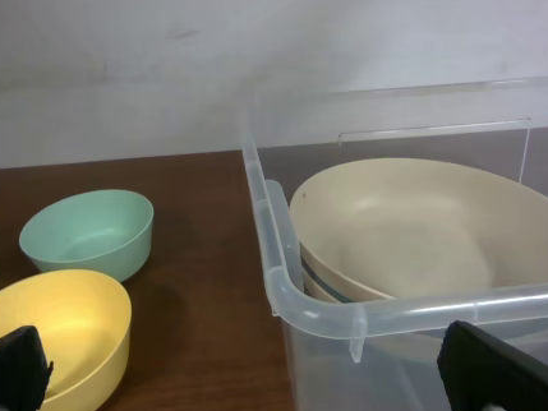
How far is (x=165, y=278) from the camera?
14.59 inches

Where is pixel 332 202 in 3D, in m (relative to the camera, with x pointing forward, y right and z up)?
(0.375, 0.052, 0.003)

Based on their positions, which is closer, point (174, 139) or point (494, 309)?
point (494, 309)

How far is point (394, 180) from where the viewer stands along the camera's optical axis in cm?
39.5

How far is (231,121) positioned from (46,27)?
0.27 meters

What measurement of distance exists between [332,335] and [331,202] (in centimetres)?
21.7

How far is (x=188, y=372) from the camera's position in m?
0.29

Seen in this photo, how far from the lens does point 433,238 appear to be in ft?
1.24

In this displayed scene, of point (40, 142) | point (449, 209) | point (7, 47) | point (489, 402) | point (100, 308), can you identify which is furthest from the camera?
point (40, 142)

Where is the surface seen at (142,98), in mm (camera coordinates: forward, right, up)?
(569, -185, 150)

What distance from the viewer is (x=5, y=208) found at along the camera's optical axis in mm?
488

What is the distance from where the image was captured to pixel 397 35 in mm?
570

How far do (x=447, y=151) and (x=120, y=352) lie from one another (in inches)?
13.73

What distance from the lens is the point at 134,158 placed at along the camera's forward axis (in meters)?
0.60

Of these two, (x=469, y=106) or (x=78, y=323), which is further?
(x=469, y=106)

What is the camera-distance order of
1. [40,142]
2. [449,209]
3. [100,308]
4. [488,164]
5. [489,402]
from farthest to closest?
[40,142] → [488,164] → [449,209] → [100,308] → [489,402]

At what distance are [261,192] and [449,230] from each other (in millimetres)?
219

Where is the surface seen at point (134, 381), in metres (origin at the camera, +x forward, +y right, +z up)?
(0.280, -0.096, -0.121)

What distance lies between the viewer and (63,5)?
0.50 m

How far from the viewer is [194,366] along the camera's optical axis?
0.29m

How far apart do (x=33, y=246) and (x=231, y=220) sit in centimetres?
19.5

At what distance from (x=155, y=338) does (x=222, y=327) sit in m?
0.05
